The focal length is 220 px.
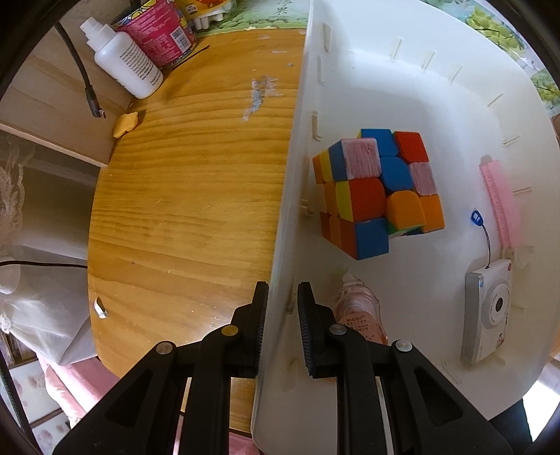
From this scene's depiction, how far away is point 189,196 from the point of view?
0.673 ft

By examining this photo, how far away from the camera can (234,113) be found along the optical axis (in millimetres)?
205

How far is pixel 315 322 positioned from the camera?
3.18 inches

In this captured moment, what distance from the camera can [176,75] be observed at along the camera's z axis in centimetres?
22.0

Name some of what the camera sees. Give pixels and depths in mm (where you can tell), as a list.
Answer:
- white bin [280, 244]
- pink correction-tape dispenser [356, 307]: 164 mm
- colourful puzzle cube [378, 188]: 109 mm
- pink brush [500, 203]
- pink can [157, 32]
- white bottle [125, 66]

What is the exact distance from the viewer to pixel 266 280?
192 millimetres

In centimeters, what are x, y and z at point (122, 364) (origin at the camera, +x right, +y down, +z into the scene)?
(-23.5, 19.3, 20.8)

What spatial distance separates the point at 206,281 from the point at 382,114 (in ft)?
0.818

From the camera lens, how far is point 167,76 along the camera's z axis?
222 millimetres

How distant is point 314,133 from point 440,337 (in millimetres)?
247

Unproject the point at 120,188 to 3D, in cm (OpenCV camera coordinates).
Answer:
(-21.0, -6.0, 21.8)

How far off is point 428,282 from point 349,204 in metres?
0.133

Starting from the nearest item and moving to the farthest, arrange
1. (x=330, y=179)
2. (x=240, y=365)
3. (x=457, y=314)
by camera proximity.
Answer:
(x=240, y=365)
(x=330, y=179)
(x=457, y=314)

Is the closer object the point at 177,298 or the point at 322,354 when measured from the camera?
the point at 322,354

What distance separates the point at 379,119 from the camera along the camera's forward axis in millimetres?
183

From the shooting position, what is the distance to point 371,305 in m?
0.165

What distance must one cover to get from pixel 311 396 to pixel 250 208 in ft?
0.652

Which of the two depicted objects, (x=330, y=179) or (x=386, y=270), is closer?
(x=330, y=179)
